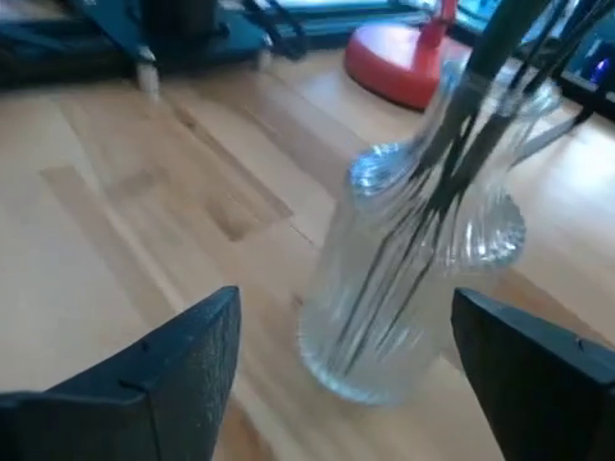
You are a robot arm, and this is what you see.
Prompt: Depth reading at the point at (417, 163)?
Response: 0.118 m.

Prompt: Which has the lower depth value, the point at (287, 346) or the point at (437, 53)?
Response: The point at (287, 346).

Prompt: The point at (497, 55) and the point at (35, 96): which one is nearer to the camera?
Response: The point at (497, 55).

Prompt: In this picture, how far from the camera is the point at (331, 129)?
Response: 0.320 m.

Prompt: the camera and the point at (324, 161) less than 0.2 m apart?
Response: No.

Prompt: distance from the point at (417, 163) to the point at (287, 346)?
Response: 0.100 m.

